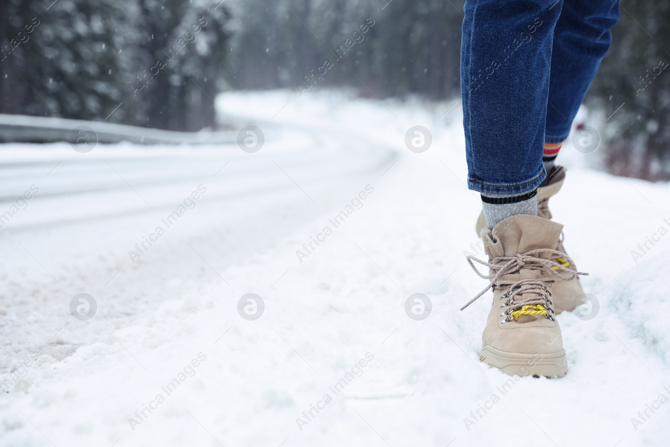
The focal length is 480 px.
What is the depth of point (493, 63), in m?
0.589
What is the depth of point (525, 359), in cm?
56.7
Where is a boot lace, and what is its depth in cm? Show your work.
Pixel: (526, 285)
Edge pixels: (460, 309), (586, 272)
Apparent size = sqrt((586 - 460)^2 + (309 - 272)^2) = 131 px
Real size ≈ 17.2 cm
Distance from the camera = focal length * real size / apparent size = 480 * 17.2 / 131 = 63.0 cm
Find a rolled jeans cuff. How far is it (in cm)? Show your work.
Pixel: (506, 186)
Edge pixels: (468, 187), (541, 182)
Apparent size = sqrt((541 - 468)^2 + (187 - 182)^2) = 73 px
Real size ≈ 9.5 cm
Distance from the camera = focal length * real size / apparent size = 480 * 9.5 / 73 = 62.5 cm
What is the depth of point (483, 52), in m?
0.592
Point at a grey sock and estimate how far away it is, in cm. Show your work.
Pixel: (508, 206)
Edge pixels: (484, 211), (537, 201)
Apparent size = sqrt((537 - 484)^2 + (211 - 201)^2) = 54 px
Real size ≈ 7.1 cm
Distance from the camera = focal length * real size / apparent size = 480 * 7.1 / 54 = 63.1 cm
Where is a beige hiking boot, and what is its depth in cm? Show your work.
Pixel: (522, 296)
Edge pixels: (521, 214), (525, 374)
Apparent size = sqrt((525 - 521)^2 + (374 - 214)^2) = 160 px
Real size ≈ 20.8 cm
Distance from the camera = focal length * real size / apparent size = 480 * 20.8 / 160 = 62.4 cm
